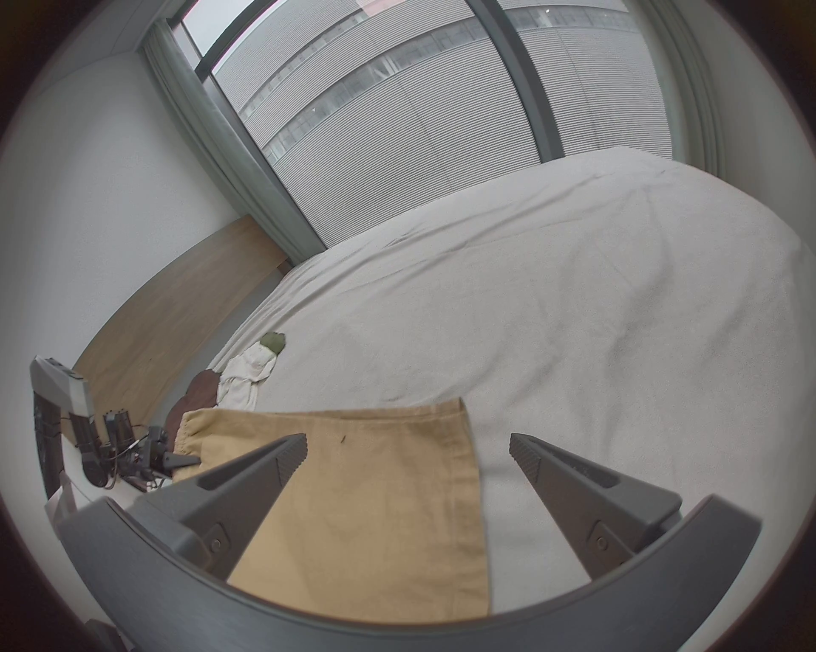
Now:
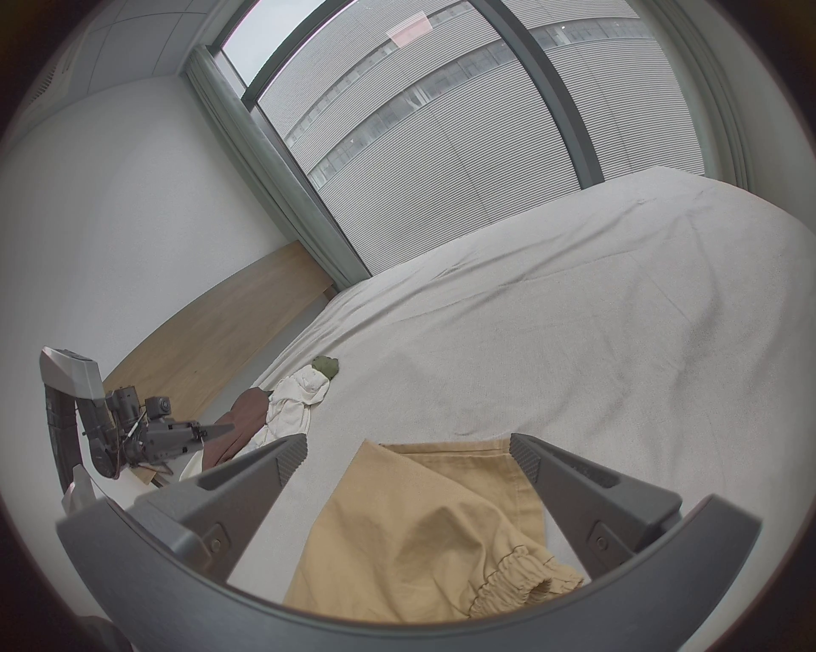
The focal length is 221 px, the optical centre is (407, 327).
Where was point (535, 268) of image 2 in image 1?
[479, 236]
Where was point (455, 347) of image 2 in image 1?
[391, 314]
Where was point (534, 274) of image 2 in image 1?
[477, 241]
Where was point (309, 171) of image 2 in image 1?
[266, 142]
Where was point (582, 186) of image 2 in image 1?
[541, 161]
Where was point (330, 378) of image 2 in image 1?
[277, 354]
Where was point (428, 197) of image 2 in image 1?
[384, 167]
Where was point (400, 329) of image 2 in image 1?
[344, 300]
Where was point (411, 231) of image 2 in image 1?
[366, 202]
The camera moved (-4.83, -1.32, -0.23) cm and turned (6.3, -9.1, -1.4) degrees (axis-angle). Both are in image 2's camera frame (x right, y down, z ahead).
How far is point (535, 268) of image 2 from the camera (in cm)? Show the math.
Match in image 1: (479, 236)
Lens distortion: too large to triangulate
Estimated depth ≈ 41.1 cm
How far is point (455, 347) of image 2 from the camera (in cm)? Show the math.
Match in image 1: (391, 314)
Lens distortion: small
With the camera's turn undone = (391, 314) rotated by (-6.3, 9.1, 1.4) degrees = (426, 338)
Disparity in x = 426 - 455 = -29 px
Pixels from centre = 426 - 407 = 19 px
Depth = (focal length × move right - pixels from centre × move ahead) / disparity = (221 × (-4.83) - 19 × (-0.23)) / (-29) = (-1067.43 - (-4.37)) / (-29) = -1063.06 / (-29) = 36.7 cm
